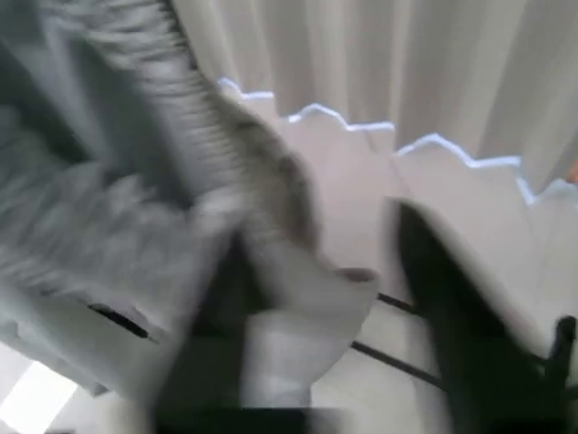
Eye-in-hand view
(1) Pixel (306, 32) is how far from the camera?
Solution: Around 119.4 cm
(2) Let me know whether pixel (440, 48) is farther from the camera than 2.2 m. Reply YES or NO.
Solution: NO
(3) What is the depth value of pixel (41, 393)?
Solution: Around 107.5 cm
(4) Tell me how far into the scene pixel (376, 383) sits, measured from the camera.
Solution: Around 97.3 cm
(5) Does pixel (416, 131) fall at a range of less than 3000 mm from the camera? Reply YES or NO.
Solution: YES
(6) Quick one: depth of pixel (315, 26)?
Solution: Around 116.3 cm
